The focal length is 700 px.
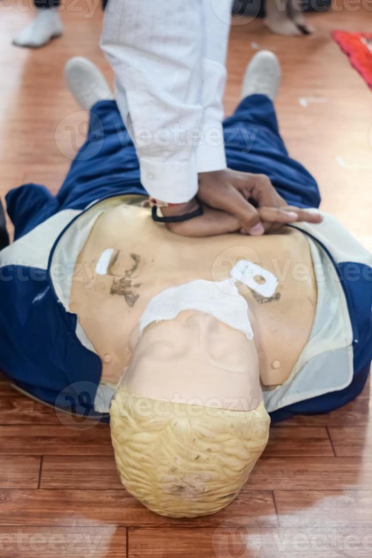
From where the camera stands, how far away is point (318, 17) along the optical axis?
3.53 m

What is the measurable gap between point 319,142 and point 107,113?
33.1 inches

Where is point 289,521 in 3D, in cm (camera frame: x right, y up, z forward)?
(19, -44, 126)

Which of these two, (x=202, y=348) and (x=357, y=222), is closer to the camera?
(x=202, y=348)

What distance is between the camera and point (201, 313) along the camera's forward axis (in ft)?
3.43

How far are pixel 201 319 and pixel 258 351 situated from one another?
0.91 ft

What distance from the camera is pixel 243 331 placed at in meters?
1.05

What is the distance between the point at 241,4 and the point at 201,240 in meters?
2.47

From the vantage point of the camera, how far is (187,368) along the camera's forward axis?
1.02 metres

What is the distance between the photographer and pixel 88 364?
1324 millimetres

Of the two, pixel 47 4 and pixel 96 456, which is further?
pixel 47 4

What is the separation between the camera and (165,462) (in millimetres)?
998

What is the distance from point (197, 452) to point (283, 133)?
1.70 meters

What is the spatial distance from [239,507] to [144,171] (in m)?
0.64

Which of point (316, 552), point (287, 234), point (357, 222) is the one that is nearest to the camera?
point (316, 552)

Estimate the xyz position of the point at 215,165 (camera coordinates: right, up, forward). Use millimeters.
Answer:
(56, 218, 1338)

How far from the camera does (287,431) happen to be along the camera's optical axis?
1.44 meters

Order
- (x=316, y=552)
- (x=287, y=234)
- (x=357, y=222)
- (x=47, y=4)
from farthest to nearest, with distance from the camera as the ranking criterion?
(x=47, y=4), (x=357, y=222), (x=287, y=234), (x=316, y=552)

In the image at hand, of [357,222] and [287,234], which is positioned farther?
[357,222]

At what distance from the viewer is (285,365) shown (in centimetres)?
132

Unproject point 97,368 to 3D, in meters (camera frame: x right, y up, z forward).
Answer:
(-0.17, -0.17, 1.32)

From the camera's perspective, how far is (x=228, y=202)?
137cm

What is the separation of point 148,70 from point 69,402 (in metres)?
0.66
